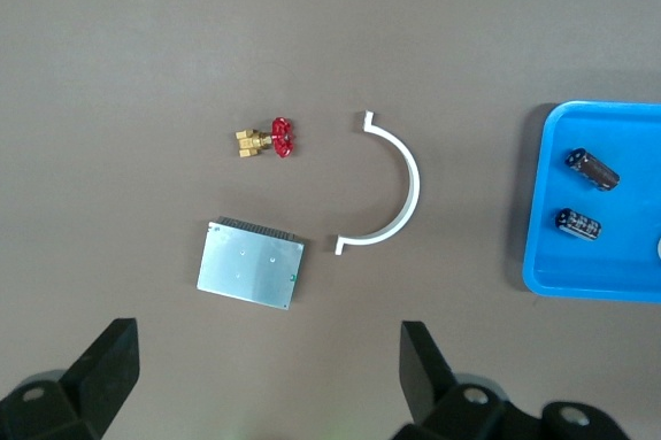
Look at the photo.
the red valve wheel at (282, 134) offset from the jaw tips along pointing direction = 41.3 cm.
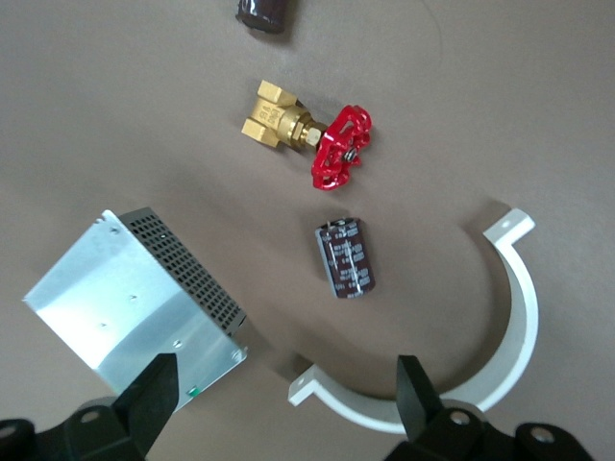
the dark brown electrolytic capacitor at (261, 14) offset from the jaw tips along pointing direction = 5.9 cm.
